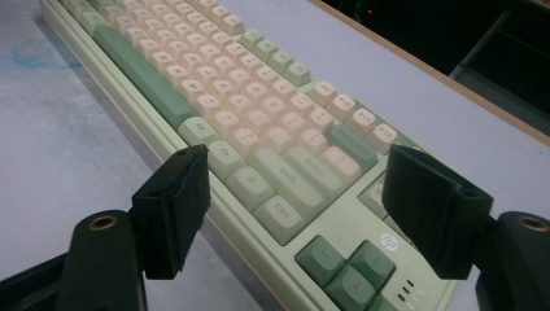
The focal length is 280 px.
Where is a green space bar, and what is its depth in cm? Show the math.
Location: (162, 96)
Edge pixels: (133, 84), (152, 66)
Size in pixels = √((152 − 133)² + (84 − 66)²) = 26 px
True size ≈ 1.8 cm
Distance from the camera = focal length × true size / size in pixels = 280 × 1.8 / 26 = 19.4 cm
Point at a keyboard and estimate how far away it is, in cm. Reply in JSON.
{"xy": [213, 87], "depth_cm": 19.7}
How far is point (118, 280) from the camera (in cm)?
5.0
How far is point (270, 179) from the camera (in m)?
0.16
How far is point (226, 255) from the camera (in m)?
0.15
